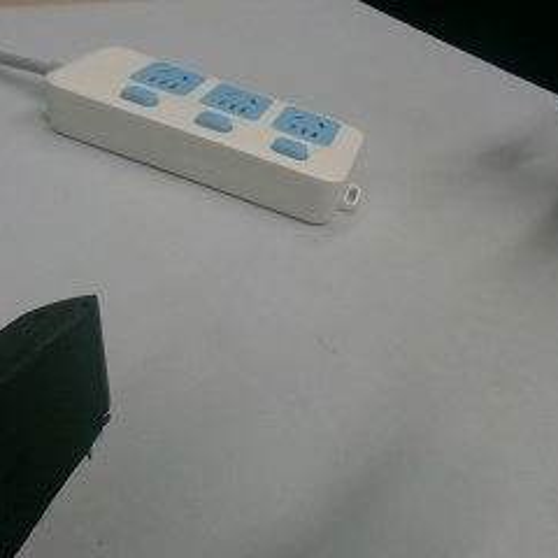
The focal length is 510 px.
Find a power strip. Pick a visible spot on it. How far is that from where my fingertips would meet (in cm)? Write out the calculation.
Where the fingertips would meet: at (347, 312), depth ≈ 11.4 cm
Power strip: at (247, 145), depth ≈ 25.1 cm
Ahead = object depth - fingertip depth = 25.1 - 11.4 = 13.7 cm
Right of the fingertips ≈ -3.8 cm
Down from the fingertips ≈ -7.4 cm
Distance = √(ahead² + right² + down²) = √(13.7² + (-3.8)² + (-7.4)²) = 16.0 cm
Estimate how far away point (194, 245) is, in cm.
23.5
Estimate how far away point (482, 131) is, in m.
0.414
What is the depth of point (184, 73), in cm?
29.7
